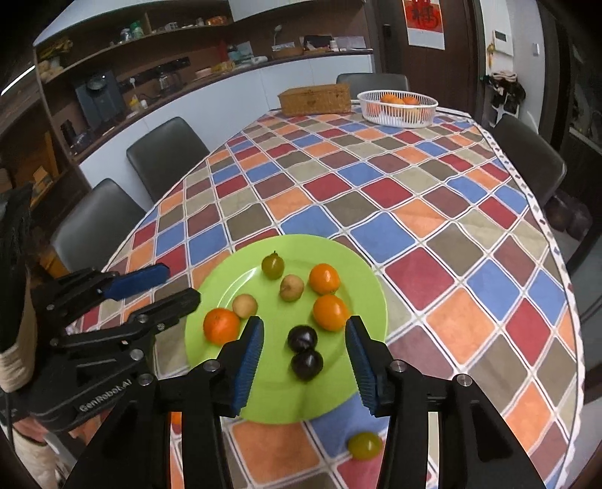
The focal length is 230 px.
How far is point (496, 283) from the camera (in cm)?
21.5
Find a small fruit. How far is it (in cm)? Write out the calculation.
Position in the image: (291, 286)
Edges: (287, 301), (295, 275)
Size in the image = √((295 - 287)² + (301 - 275)²) = 27 px
Real size ≈ 2.9 cm
Depth = focal length · real size / size in the image = 230 · 2.9 / 27 = 24.7 cm
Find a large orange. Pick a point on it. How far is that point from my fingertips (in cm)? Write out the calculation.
Where the fingertips would meet: at (306, 323), depth ≈ 12.9 cm
Large orange: at (331, 313), depth ≈ 21.1 cm
Ahead = object depth - fingertip depth = 21.1 - 12.9 = 8.2 cm
Right of the fingertips ≈ 2.4 cm
Down from the fingertips ≈ 1.3 cm
Straight-line distance = √(ahead² + right² + down²) = √(8.2² + 2.4² + 1.3²) = 8.6 cm
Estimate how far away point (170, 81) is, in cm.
100.2
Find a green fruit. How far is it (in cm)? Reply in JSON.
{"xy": [364, 445], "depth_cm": 13.4}
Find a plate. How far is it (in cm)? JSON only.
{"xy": [278, 400], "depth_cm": 17.7}
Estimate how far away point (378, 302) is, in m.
0.217
